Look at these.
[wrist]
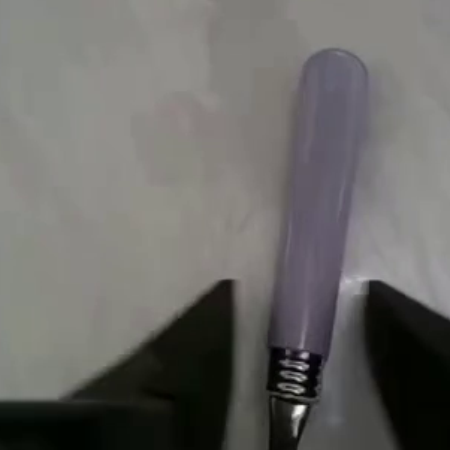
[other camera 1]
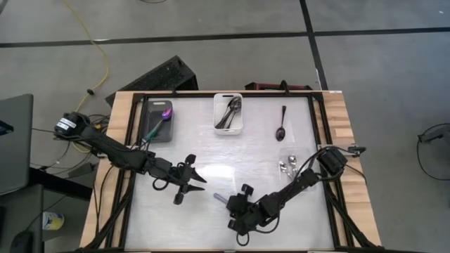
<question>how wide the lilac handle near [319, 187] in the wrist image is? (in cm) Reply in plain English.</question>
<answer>The lilac handle near [319, 187] in the wrist image has a width of 1.2 centimeters.</answer>
